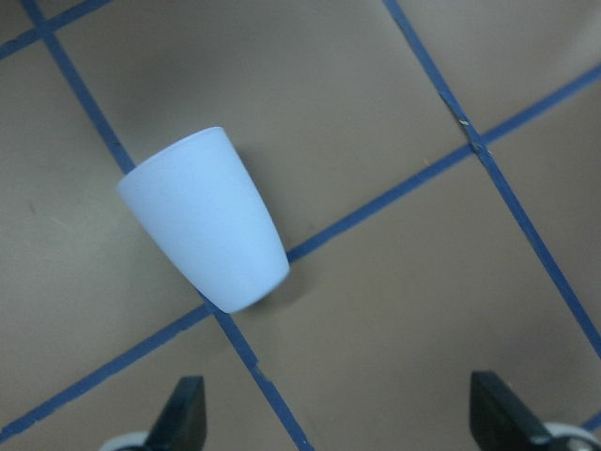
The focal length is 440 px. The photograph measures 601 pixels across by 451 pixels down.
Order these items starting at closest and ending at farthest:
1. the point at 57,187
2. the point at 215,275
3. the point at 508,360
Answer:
the point at 215,275 → the point at 57,187 → the point at 508,360

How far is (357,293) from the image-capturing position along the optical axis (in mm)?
334

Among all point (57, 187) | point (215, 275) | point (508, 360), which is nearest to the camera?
point (215, 275)

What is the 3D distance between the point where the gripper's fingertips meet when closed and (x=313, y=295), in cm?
17.1

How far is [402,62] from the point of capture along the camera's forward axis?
0.344 meters

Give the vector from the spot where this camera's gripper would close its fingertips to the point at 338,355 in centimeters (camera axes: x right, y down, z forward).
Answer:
(1.6, 4.0, 17.0)

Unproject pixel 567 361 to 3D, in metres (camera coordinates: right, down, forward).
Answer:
(0.211, 0.107, 0.345)

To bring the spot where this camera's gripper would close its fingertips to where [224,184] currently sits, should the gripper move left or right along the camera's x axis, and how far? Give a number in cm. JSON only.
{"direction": "left", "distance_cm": 5.8}

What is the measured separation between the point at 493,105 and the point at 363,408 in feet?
0.847

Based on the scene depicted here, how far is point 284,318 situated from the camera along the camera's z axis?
12.94 inches

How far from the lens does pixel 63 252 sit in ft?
1.041

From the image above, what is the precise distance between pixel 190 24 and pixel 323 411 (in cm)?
30.9

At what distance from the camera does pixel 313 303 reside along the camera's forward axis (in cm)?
33.1

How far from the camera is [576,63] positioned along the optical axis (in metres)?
0.356

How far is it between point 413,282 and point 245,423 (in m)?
0.165

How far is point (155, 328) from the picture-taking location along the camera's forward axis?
1.052ft

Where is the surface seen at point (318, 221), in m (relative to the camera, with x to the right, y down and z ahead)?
(0.013, -0.004, 0.334)

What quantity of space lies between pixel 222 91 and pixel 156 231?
126mm

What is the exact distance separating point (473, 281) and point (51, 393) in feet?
1.069

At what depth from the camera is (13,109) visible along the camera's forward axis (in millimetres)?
318

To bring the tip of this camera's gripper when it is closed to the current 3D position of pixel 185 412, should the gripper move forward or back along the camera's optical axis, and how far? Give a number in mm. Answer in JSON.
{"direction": "back", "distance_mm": 38}

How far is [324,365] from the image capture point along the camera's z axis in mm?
330

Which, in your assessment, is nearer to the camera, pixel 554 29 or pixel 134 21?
pixel 134 21

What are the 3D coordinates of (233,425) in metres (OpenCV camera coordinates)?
(-0.051, 0.147, 0.322)

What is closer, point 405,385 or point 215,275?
point 215,275

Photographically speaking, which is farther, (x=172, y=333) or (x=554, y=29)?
(x=554, y=29)

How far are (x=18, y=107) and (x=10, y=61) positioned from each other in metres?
0.035
